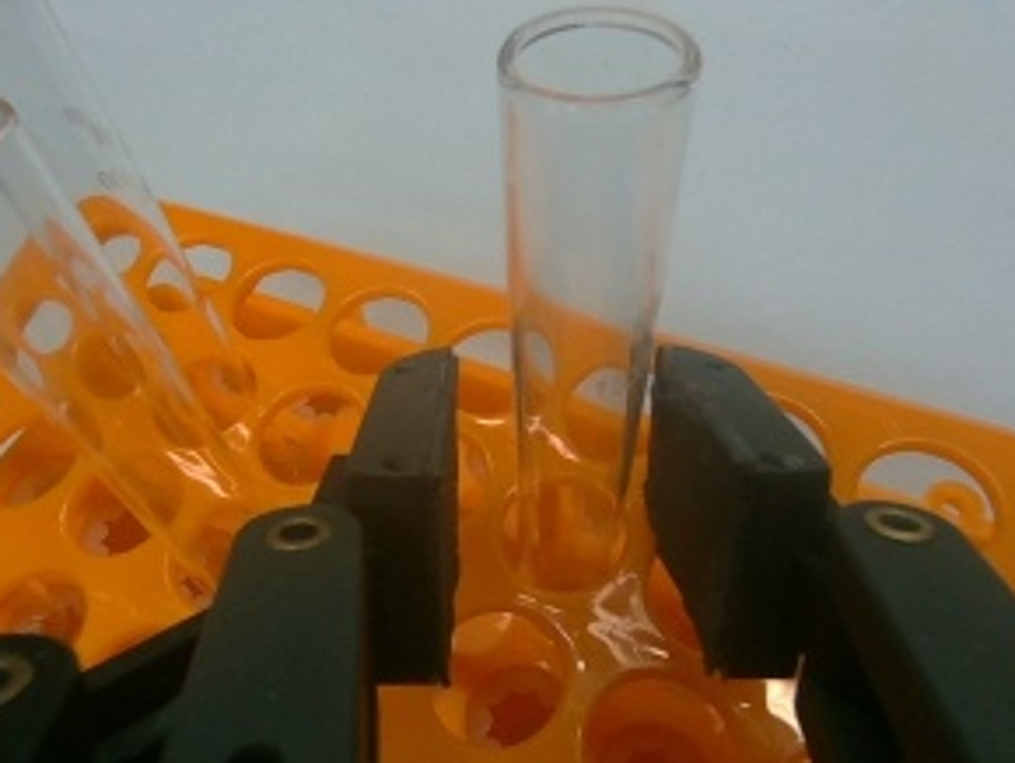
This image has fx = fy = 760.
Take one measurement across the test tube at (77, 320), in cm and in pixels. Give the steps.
Physical size ≈ 1.4 cm
Edges: (15, 377), (119, 283)
Size in the image = √((119 - 15)² + (377 - 283)²) = 140 px
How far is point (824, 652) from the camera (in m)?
0.075
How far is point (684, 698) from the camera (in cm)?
9.8
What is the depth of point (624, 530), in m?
0.099
